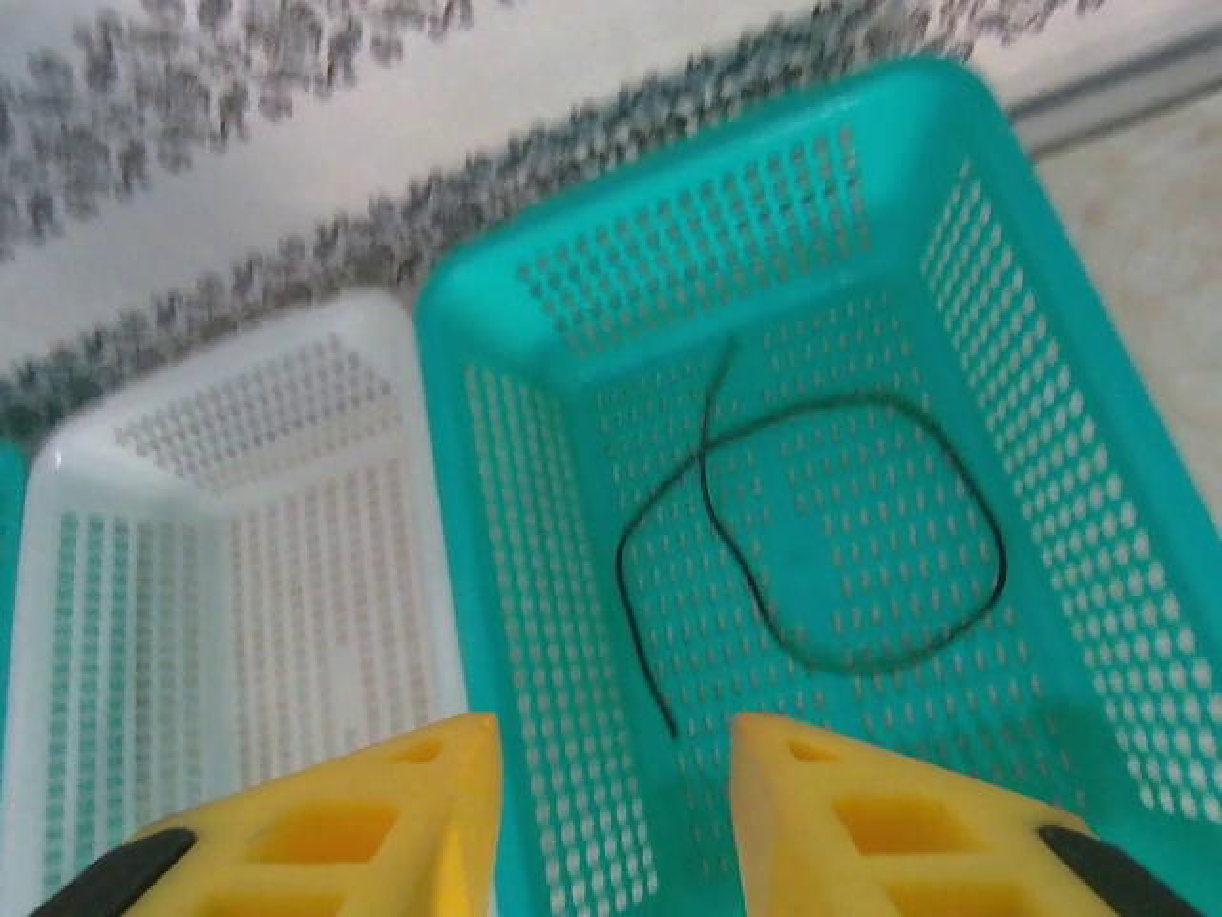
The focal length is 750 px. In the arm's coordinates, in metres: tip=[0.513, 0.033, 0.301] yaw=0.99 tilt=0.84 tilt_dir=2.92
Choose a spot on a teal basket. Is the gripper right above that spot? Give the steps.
Teal basket: at (842, 277)
Where the gripper would land: (838, 725)
Error right in the image ≈ 0.024 m
Error up in the image ≈ 0.220 m
Image right, in the arm's axes = (cos(yaw), sin(yaw)) = (cos(0.99), sin(0.99)) = (0.549, 0.836)
Image up, in the arm's axes = (-sin(yaw), cos(yaw)) = (-0.836, 0.549)
Move = error right × image right + error up × image up = 0.024 × (0.549, 0.836) + 0.220 × (-0.836, 0.549) = (-0.171, 0.141) m
New position = tip + move = (0.513, 0.033) + (-0.171, 0.141) = (0.342, 0.174) m
Distance to move = √((-0.171)² + 0.141²) = 0.222 m
Lined up (within 0.02 m)? 0.222 ≥ 0.02, so no
